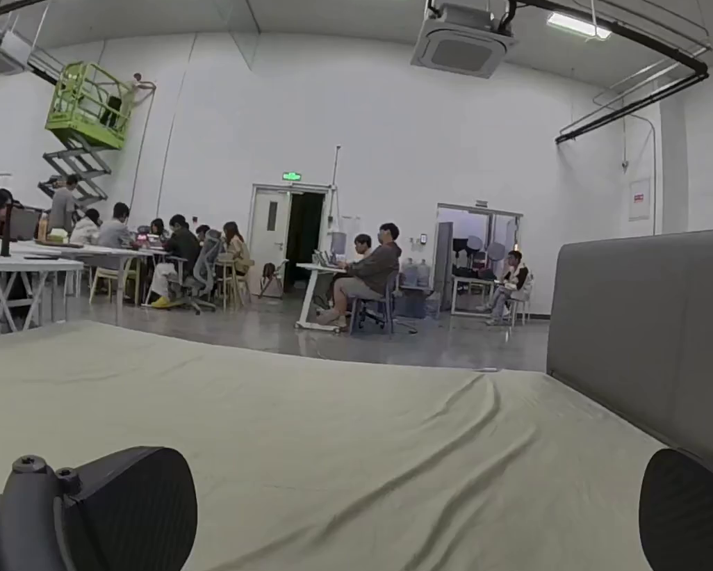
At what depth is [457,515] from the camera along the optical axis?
51.9cm

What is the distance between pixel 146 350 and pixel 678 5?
727.5 centimetres

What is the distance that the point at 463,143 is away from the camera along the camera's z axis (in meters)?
6.96

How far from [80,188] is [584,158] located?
10.02 metres

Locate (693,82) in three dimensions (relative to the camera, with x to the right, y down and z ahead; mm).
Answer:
(4231, -2589, 3300)

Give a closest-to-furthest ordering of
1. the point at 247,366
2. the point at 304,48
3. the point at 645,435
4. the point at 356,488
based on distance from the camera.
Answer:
the point at 356,488
the point at 645,435
the point at 247,366
the point at 304,48

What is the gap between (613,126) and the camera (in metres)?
6.80

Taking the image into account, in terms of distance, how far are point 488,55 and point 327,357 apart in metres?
3.56

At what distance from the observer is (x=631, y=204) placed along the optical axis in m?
6.62

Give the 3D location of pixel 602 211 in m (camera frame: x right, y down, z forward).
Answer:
(5.024, -1.496, 6.919)

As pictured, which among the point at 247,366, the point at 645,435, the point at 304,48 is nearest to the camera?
the point at 645,435

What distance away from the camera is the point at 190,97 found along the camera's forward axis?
689.9cm

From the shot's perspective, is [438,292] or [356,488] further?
[438,292]

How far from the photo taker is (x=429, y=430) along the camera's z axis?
0.84m

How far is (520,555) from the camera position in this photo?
1.358 feet

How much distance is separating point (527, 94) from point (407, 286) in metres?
4.69

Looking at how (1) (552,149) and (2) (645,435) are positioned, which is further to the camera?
(1) (552,149)

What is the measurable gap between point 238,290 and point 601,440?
226.74 inches

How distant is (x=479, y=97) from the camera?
270.76 inches

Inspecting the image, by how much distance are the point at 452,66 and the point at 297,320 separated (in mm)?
3655

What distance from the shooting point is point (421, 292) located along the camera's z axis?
621.5 cm

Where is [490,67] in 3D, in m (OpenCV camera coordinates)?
(1.485, -2.525, 3.905)

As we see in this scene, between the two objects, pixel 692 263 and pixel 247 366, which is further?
pixel 247 366
